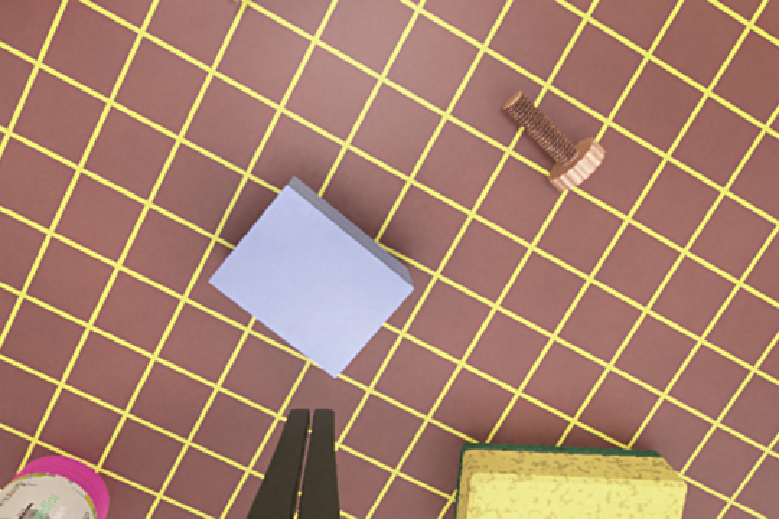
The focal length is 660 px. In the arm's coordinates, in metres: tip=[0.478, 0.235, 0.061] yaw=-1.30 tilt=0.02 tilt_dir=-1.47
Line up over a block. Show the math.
Block: at (313, 277)
Where the gripper would land: (329, 274)
Error right in the image ≈ -0.006 m
Error up in the image ≈ -0.002 m
Image right, in the arm's axes = (cos(yaw), sin(yaw)) = (cos(-1.30), sin(-1.30)) = (0.267, -0.964)
Image up, in the arm's axes = (-sin(yaw), cos(yaw)) = (0.964, 0.267)
Move = error right × image right + error up × image up = -0.006 × (0.267, -0.964) + (-0.002) × (0.964, 0.267) = (-0.004, 0.005) m
Target = tip + move = (0.478, 0.235) + (-0.004, 0.005) = (0.474, 0.240) m
Distance to move = √((-0.004)² + 0.005²) = 0.006 m
Lined up to begin with (within 0.02 m)? 0.006 < 0.02, so yes
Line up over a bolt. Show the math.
Bolt: at (559, 147)
Where the gripper would land: (329, 274)
Error right in the image ≈ 0.091 m
Error up in the image ≈ 0.048 m
Image right, in the arm's axes = (cos(yaw), sin(yaw)) = (cos(-1.30), sin(-1.30)) = (0.267, -0.964)
Image up, in the arm's axes = (-sin(yaw), cos(yaw)) = (0.964, 0.267)
Move = error right × image right + error up × image up = 0.091 × (0.267, -0.964) + 0.048 × (0.964, 0.267) = (0.071, -0.075) m
Target = tip + move = (0.478, 0.235) + (0.071, -0.075) = (0.549, 0.160) m
Distance to move = √(0.071² + (-0.075)²) = 0.103 m
Lined up to begin with (within 0.02 m)? 0.103 ≥ 0.02, so no
